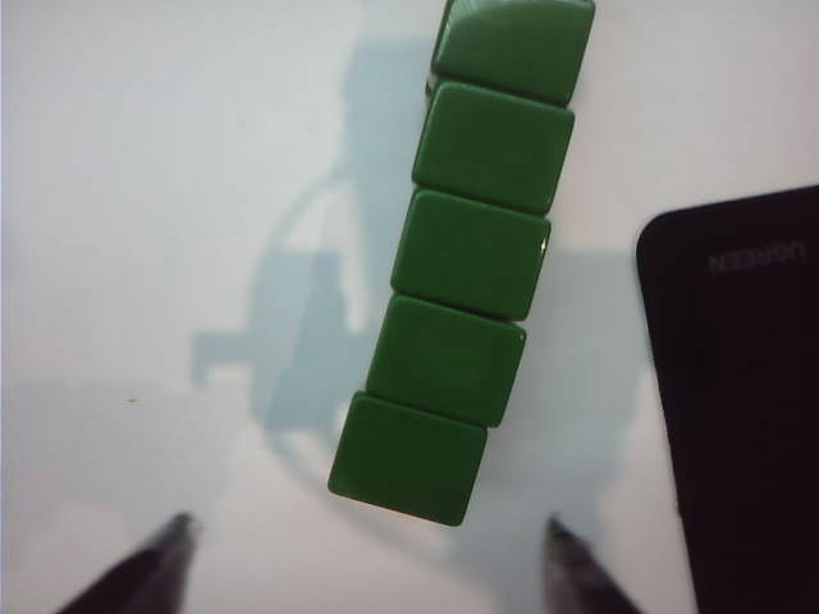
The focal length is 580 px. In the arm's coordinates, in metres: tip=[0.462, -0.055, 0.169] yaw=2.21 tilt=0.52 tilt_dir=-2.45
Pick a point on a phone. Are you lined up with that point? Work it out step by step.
Phone: pixel (730, 269)
Where the gripper would land: (397, 437)
Offset right in the picture: about 0.118 m
Offset up in the picture: about 0.058 m
Picture right, in the arm's axes = (cos(yaw), sin(yaw)) = (cos(2.21), sin(2.21)) = (-0.597, 0.803)
Picture up, in the arm's axes = (-sin(yaw), cos(yaw)) = (-0.803, -0.597)
Move = offset right * picture right + offset up * picture up = 0.118 * (-0.597, 0.803) + 0.058 * (-0.803, -0.597) = (-0.117, 0.060) m
Goal = tip + move = (0.462, -0.055) + (-0.117, 0.060) = (0.345, 0.005) m
Distance to move = sqrt((-0.117)^2 + 0.060^2) = 0.131 m
Lined up (within 0.02 m)? 0.131 >= 0.02, so no
